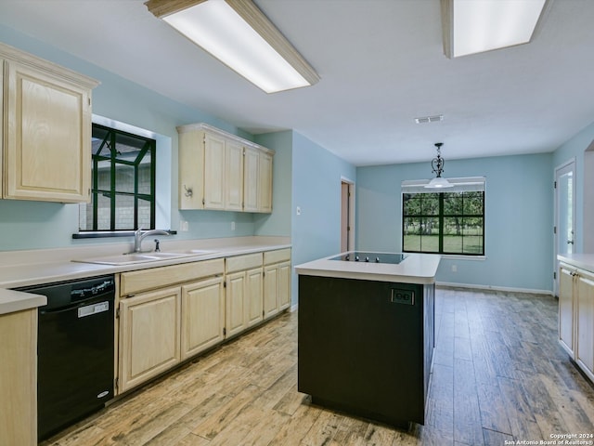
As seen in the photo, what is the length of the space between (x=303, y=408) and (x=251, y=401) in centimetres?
35

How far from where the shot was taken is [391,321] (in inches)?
73.7

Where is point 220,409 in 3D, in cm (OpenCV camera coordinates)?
(-49, 119, 206)

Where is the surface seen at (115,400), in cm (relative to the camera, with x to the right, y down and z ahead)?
(-119, 117, 211)

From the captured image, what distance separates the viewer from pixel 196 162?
10.6 feet

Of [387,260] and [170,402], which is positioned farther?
[387,260]

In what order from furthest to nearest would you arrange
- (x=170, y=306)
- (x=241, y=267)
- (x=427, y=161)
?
(x=427, y=161), (x=241, y=267), (x=170, y=306)

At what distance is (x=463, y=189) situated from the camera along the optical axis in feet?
19.3

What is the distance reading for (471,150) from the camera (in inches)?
209

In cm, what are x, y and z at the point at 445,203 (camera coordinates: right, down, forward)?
(282, -36, 614)

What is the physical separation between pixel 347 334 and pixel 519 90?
2664 millimetres

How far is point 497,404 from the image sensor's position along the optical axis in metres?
2.13

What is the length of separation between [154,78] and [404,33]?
6.54 feet

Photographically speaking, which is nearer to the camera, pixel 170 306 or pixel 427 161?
pixel 170 306

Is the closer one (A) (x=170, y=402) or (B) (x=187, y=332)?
(A) (x=170, y=402)

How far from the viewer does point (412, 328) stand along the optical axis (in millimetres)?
1819

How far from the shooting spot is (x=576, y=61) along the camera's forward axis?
7.70 feet

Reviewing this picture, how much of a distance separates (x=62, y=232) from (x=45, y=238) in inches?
4.7

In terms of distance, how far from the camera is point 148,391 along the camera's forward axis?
2.25 m

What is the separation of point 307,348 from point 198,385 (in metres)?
0.90

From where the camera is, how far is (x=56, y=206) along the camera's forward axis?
2291mm

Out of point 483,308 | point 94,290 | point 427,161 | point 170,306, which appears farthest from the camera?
point 427,161

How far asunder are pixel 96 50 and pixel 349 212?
5212 mm
